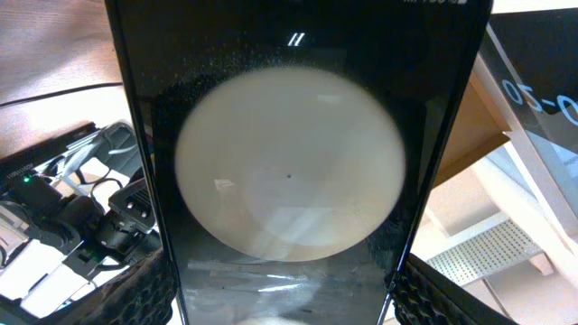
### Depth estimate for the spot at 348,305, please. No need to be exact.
4 inches or so.

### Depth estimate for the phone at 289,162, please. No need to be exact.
3 inches or so.

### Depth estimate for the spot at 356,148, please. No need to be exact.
3 inches or so.

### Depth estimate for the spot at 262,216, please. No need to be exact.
3 inches or so.

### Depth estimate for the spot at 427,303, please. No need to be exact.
3 inches or so.

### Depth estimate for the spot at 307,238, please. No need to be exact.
3 inches or so.

